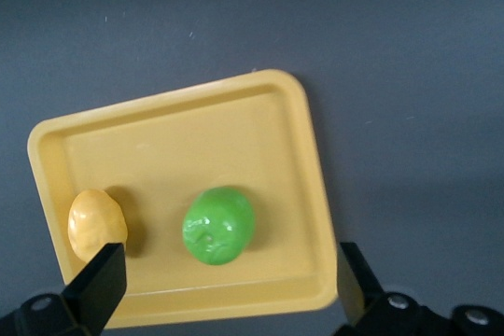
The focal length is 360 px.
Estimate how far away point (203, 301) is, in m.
0.421
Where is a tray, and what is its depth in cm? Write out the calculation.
Pixel: (180, 146)
Edges: (160, 94), (212, 319)
Size in pixels = √((212 - 160)² + (319 - 94)²) = 231 px
Physical size ≈ 26.3 cm
Depth = focal length × physical size / size in pixels = 360 × 26.3 / 231 = 41.0 cm
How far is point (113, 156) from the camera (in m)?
0.430
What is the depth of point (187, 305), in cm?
42.3
